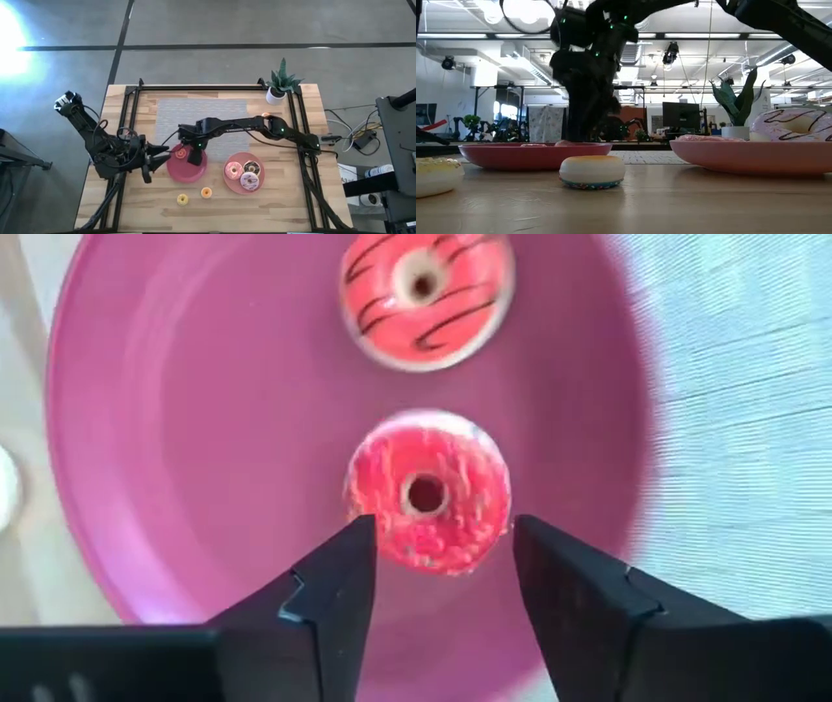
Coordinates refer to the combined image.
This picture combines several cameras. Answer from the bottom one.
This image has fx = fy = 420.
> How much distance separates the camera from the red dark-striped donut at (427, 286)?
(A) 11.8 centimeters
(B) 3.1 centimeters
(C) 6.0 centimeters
(A)
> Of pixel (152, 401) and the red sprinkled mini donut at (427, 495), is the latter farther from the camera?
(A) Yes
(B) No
(B)
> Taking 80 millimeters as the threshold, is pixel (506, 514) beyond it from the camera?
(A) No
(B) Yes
(B)
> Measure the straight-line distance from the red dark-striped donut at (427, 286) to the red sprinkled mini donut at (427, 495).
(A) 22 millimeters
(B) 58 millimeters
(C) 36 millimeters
(B)
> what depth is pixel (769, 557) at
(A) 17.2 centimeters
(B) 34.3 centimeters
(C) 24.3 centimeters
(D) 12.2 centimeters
(D)
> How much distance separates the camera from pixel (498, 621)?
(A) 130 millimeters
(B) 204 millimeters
(A)
